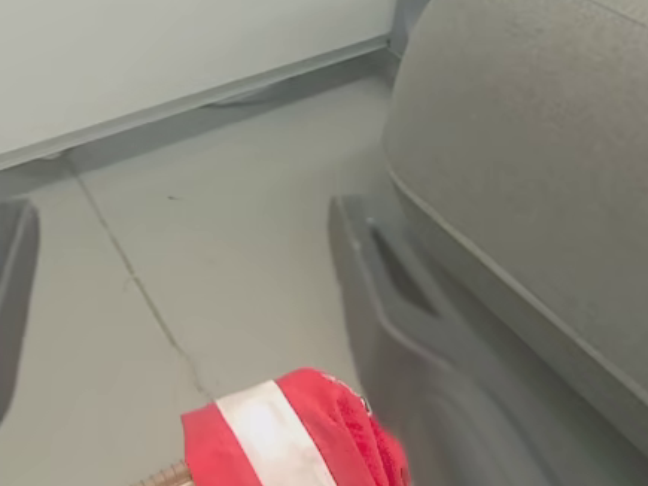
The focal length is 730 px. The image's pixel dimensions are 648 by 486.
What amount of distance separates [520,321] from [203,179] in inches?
14.83

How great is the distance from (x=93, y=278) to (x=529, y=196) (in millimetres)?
409

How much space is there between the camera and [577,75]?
49.5 centimetres

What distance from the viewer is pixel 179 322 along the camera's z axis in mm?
684

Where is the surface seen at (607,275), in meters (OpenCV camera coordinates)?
(0.186, 0.019, 0.525)

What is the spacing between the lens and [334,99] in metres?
0.965

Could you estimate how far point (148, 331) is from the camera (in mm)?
671

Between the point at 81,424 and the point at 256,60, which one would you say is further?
the point at 256,60

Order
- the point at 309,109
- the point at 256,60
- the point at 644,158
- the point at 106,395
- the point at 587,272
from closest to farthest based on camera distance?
the point at 644,158 < the point at 587,272 < the point at 106,395 < the point at 256,60 < the point at 309,109

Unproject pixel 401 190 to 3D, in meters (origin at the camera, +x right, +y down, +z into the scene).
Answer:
(0.069, -0.049, 0.677)

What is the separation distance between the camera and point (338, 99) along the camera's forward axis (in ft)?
3.169

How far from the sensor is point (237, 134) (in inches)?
35.11

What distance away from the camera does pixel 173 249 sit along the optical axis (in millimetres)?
744

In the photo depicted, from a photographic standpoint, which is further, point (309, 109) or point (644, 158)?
point (309, 109)

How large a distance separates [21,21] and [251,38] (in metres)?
0.271

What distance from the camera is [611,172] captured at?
1.616 ft

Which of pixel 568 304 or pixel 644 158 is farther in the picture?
pixel 568 304

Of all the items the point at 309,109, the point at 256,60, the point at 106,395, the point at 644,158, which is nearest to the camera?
the point at 644,158

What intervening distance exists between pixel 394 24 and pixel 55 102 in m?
0.457

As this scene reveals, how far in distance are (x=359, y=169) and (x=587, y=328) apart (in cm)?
37.3

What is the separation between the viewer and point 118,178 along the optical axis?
81.1cm

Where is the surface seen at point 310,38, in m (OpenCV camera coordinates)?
(-0.014, -0.246, 0.863)

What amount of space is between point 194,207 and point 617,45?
458 millimetres
